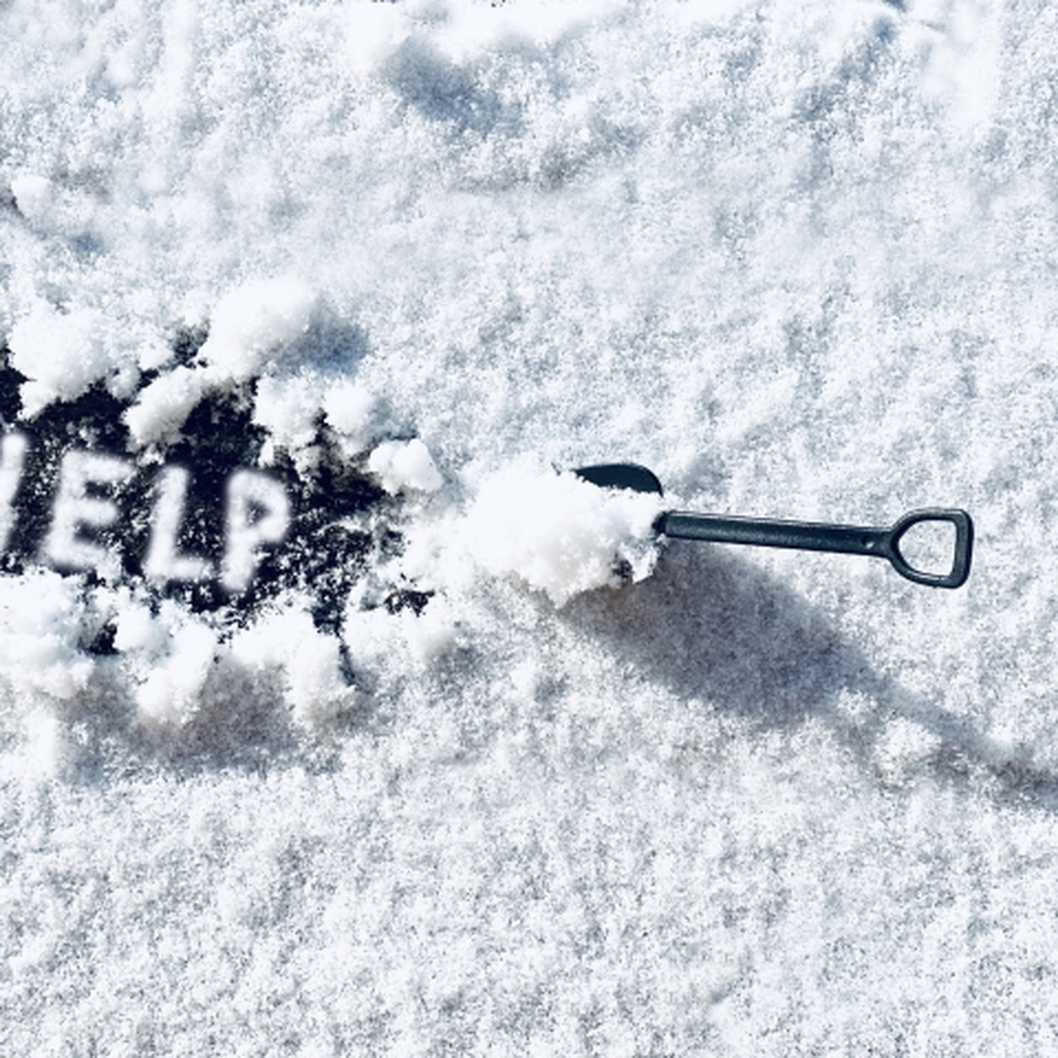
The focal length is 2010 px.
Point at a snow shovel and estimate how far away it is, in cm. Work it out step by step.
Position in the image: (794, 530)
Opposite edges: (574, 472), (966, 560)
Span in the image = √((966 − 574)² + (560 − 472)²) = 402 px
True span ≈ 11.0 cm
Distance from the camera = focal length × true span / span in the image = 2010 × 11.0 / 402 = 55.0 cm
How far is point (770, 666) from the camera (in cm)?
58.0
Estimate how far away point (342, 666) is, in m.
0.576
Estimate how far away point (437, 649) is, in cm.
57.6
